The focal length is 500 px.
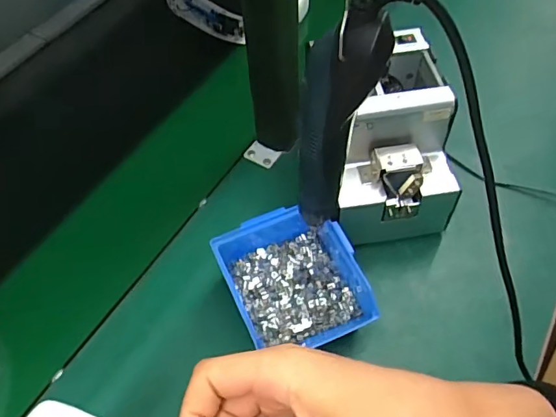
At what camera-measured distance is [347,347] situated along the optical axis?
0.51 metres

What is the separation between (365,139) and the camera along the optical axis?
50.6 cm

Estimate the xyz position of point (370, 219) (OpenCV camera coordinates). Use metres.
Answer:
(0.101, 0.012, 0.543)

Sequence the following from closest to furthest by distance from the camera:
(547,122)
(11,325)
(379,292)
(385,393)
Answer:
(385,393), (379,292), (11,325), (547,122)

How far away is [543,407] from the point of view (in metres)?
0.27

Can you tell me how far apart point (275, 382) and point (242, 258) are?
0.933 ft

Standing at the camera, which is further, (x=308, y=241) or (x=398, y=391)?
(x=308, y=241)

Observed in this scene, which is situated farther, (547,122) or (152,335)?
(547,122)

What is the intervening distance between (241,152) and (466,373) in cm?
36.4

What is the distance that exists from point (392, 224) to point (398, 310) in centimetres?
9.2

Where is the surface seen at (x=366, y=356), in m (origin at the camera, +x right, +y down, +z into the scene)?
(0.088, 0.148, 0.500)

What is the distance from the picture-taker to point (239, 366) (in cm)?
26.1

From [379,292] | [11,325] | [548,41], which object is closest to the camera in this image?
[379,292]

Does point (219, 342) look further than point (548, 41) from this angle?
No

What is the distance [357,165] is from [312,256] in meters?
0.11

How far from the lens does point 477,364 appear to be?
0.48 metres

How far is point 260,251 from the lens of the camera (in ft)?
1.76

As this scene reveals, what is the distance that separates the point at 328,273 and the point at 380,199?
9.4 centimetres

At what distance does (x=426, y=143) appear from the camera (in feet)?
1.71

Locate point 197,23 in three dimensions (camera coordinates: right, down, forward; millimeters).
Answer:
(-132, -305, 823)

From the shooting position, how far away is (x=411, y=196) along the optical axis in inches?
19.66

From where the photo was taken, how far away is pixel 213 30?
2.652 ft

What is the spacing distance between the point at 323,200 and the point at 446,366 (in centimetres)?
22.5
